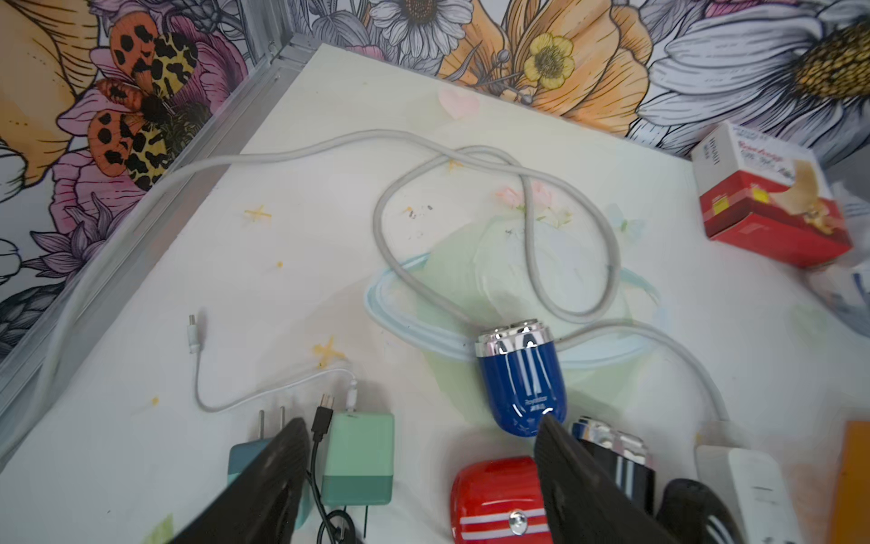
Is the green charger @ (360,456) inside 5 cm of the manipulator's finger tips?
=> No
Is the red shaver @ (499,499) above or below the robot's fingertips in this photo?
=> Below
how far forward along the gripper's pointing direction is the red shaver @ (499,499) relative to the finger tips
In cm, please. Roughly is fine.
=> 4 cm
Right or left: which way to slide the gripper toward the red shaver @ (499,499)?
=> Right
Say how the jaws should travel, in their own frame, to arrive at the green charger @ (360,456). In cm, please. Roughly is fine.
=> Left 4 cm / down 9 cm / forward 5 cm
